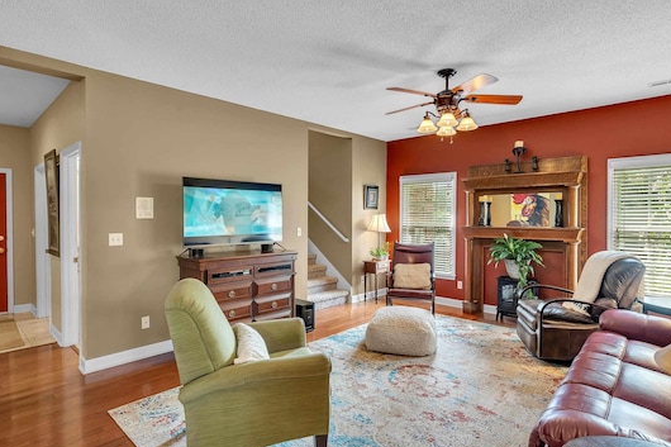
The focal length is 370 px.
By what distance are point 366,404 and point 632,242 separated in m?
3.58

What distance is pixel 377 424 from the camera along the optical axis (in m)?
2.47

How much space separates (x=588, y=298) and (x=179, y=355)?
350cm

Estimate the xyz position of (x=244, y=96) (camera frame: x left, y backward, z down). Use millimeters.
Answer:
(979, -3993, -1376)

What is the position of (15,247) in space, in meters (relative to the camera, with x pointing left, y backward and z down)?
(4.46, -5.23, 0.33)

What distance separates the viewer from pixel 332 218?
243 inches

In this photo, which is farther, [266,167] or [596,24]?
[266,167]

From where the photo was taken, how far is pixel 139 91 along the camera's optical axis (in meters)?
3.52

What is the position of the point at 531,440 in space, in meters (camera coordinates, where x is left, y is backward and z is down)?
(-0.83, -1.56, 0.91)

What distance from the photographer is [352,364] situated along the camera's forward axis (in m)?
3.44

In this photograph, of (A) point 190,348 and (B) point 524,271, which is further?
(B) point 524,271

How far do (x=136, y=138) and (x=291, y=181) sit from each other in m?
1.91

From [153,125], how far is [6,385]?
2.50 metres

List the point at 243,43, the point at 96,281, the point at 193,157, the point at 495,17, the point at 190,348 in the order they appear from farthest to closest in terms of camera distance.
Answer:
the point at 193,157, the point at 96,281, the point at 243,43, the point at 495,17, the point at 190,348

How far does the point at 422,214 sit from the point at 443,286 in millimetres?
1199

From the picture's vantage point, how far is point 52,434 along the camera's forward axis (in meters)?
2.40

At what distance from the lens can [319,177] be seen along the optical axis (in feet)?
21.1

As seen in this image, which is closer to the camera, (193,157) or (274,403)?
(274,403)

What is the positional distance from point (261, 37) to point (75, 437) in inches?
115

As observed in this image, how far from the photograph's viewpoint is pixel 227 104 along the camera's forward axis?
418cm

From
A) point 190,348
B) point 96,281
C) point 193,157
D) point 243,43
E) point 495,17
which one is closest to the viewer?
point 190,348

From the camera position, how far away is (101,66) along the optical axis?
3185mm

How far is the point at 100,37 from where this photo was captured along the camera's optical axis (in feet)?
8.74
